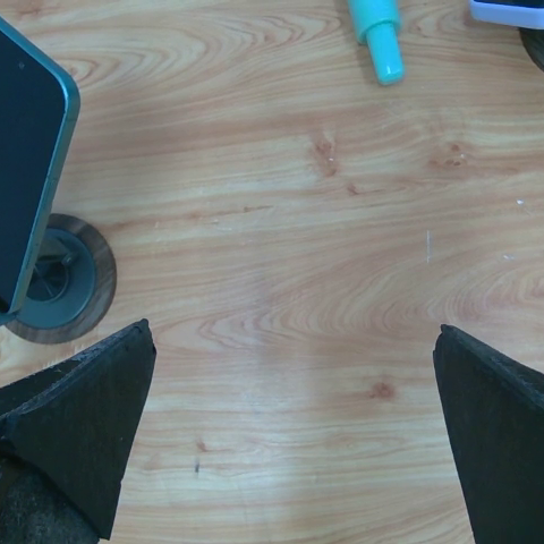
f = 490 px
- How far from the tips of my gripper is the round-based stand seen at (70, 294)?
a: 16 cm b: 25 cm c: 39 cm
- b: 25 cm
